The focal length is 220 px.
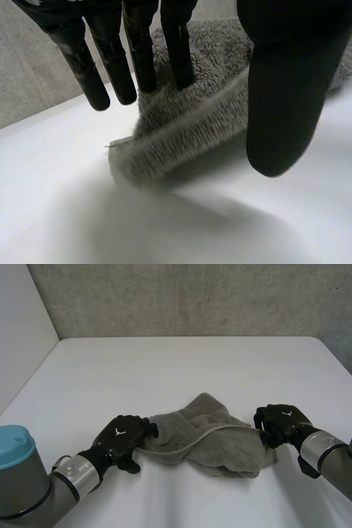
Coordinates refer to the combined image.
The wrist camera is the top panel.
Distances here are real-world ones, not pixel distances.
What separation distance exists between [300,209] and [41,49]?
722 mm

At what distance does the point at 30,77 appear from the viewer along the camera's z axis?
1.975 feet

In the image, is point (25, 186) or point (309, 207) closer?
point (309, 207)

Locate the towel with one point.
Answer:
(187,138)

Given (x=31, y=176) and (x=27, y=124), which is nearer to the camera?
(x=31, y=176)

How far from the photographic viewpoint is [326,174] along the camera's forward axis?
7.31 inches

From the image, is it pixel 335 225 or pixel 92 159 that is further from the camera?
pixel 92 159

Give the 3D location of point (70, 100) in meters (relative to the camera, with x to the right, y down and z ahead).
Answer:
(-0.333, -0.105, 0.672)

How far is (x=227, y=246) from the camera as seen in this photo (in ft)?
0.495

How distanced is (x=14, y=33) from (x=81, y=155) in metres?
0.497

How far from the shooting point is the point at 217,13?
94.4 cm

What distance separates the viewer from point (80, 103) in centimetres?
57.4

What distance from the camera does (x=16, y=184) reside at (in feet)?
0.888

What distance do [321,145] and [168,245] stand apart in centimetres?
17.7

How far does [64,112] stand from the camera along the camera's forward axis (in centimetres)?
50.9

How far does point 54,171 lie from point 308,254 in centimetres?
28.1

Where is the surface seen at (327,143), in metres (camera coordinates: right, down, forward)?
(0.153, 0.010, 0.216)

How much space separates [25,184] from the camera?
265 mm
